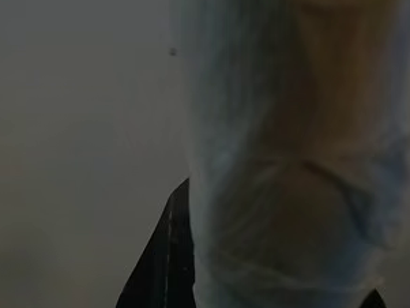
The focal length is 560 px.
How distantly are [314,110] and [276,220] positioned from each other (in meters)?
0.012

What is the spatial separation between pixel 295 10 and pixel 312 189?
18 mm

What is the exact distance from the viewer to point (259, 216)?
0.186ft

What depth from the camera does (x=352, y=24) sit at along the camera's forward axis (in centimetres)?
4.8

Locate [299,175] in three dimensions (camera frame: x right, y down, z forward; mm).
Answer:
(9, 2, 54)

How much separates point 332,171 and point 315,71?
1.0 cm

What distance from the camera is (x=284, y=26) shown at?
0.048 meters

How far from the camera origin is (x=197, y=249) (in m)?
0.061

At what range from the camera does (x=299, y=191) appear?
0.055 m

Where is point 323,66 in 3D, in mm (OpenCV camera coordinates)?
(11, -8, 49)

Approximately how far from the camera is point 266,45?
49 millimetres

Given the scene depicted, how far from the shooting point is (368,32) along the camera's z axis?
4.9cm

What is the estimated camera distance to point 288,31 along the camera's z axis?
1.89 inches
